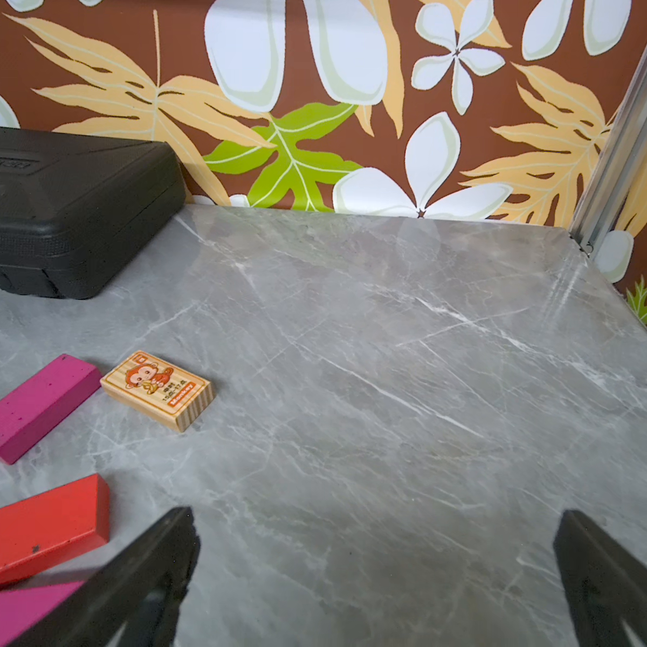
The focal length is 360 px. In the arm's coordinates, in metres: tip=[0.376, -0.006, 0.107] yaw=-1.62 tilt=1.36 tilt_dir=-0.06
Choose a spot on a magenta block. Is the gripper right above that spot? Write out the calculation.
Magenta block: pixel (30, 408)
Spot straight below the gripper: (364, 639)
Error right in the image: about -0.193 m
Error up in the image: about 0.088 m
Image right, in the arm's axes = (cos(yaw), sin(yaw)) = (cos(-1.62), sin(-1.62)) = (-0.049, -0.999)
Image up, in the arm's axes = (-sin(yaw), cos(yaw)) = (0.999, -0.049)
Move = error right * image right + error up * image up = -0.193 * (-0.049, -0.999) + 0.088 * (0.999, -0.049) = (0.097, 0.188) m
Goal = tip + move = (0.376, -0.006) + (0.097, 0.188) = (0.473, 0.182) m
Distance to move = sqrt(0.097^2 + 0.188^2) = 0.212 m
Lined up (within 0.02 m)? 0.212 >= 0.02, so no
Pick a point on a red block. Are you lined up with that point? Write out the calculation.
Red block: pixel (14, 538)
Spot straight below the gripper: (364, 639)
Error right in the image: about -0.155 m
Error up in the image: about 0.025 m
Image right, in the arm's axes = (cos(yaw), sin(yaw)) = (cos(-1.62), sin(-1.62)) = (-0.049, -0.999)
Image up, in the arm's axes = (-sin(yaw), cos(yaw)) = (0.999, -0.049)
Move = error right * image right + error up * image up = -0.155 * (-0.049, -0.999) + 0.025 * (0.999, -0.049) = (0.033, 0.154) m
Goal = tip + move = (0.376, -0.006) + (0.033, 0.154) = (0.409, 0.148) m
Distance to move = sqrt(0.033^2 + 0.154^2) = 0.157 m
Lined up (within 0.02 m)? 0.157 >= 0.02, so no
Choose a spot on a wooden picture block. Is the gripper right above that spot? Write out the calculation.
Wooden picture block: pixel (158, 390)
Spot straight below the gripper: (364, 639)
Error right in the image: about -0.130 m
Error up in the image: about 0.106 m
Image right, in the arm's axes = (cos(yaw), sin(yaw)) = (cos(-1.62), sin(-1.62)) = (-0.049, -0.999)
Image up, in the arm's axes = (-sin(yaw), cos(yaw)) = (0.999, -0.049)
Move = error right * image right + error up * image up = -0.130 * (-0.049, -0.999) + 0.106 * (0.999, -0.049) = (0.112, 0.125) m
Goal = tip + move = (0.376, -0.006) + (0.112, 0.125) = (0.488, 0.119) m
Distance to move = sqrt(0.112^2 + 0.125^2) = 0.168 m
Lined up (within 0.02 m)? 0.168 >= 0.02, so no
